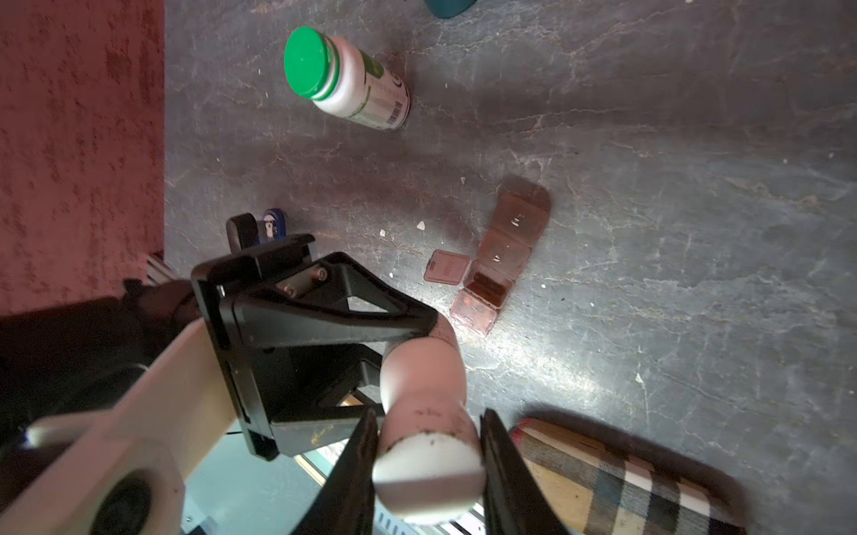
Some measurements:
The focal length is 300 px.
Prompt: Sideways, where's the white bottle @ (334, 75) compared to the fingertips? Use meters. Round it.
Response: left by 0.06 m

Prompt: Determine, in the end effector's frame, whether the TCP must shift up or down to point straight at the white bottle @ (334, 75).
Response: up

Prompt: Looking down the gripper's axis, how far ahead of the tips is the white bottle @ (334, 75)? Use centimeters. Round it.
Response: 18 cm

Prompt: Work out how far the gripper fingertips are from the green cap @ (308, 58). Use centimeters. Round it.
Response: 22 cm

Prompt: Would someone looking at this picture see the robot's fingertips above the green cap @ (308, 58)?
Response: no

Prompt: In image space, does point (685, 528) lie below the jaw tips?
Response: yes

